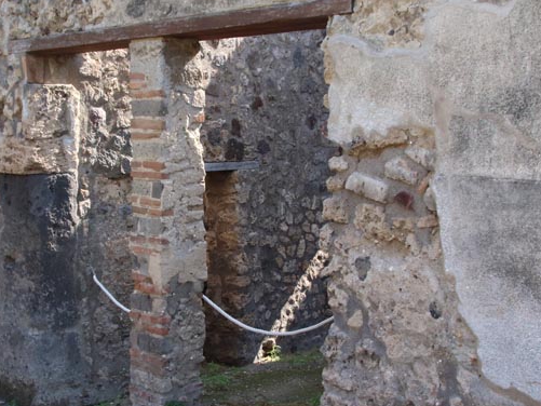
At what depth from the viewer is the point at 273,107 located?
6.65 metres

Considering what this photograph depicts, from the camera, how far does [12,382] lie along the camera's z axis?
4882 millimetres

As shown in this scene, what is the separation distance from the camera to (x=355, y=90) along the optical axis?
3193 mm

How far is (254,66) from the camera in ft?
21.3

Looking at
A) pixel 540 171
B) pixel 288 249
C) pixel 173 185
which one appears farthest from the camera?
pixel 288 249

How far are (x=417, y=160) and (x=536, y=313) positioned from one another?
618mm

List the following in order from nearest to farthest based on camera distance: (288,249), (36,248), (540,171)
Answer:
(540,171), (36,248), (288,249)

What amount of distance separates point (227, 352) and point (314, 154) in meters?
1.70

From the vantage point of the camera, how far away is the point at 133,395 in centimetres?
425

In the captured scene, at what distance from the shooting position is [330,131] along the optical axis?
3.27 meters

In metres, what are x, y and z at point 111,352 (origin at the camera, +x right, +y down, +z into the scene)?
(-0.89, 0.84, 5.01)

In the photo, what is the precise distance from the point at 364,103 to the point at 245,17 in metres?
0.67

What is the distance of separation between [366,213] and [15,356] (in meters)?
2.52

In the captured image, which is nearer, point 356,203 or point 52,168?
point 356,203

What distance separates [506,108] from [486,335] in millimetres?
720

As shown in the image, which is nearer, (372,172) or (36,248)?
(372,172)

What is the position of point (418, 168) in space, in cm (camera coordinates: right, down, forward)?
(49, -11, 307)

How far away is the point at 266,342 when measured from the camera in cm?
669

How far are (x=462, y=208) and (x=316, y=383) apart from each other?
2.36 m

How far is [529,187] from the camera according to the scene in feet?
9.24

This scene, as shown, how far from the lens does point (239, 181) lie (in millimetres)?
6398

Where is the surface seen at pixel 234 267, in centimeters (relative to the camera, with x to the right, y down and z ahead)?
(-25, 45, 639)

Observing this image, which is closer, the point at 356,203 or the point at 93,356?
the point at 356,203
